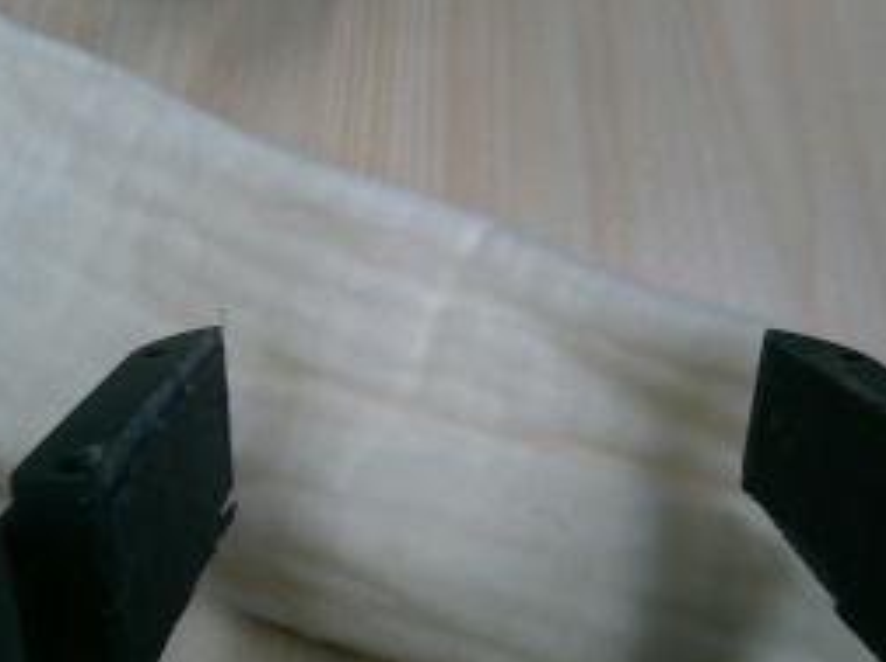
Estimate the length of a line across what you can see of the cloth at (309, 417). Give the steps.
Physical span ≈ 7.8 cm
Edges: (233, 600), (403, 192)
Apparent span = √((403 − 233)² + (600 − 192)²) = 442 px
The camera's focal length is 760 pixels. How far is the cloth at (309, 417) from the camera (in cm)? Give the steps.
Distance from the camera = focal length × physical span / apparent span = 760 × 7.8 / 442 = 13.4 cm
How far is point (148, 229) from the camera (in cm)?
13.9
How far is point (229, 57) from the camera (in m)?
0.160
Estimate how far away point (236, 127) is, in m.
0.151
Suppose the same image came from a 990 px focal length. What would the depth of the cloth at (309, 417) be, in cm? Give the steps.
Distance from the camera = focal length × physical span / apparent span = 990 × 7.8 / 442 = 17.5 cm
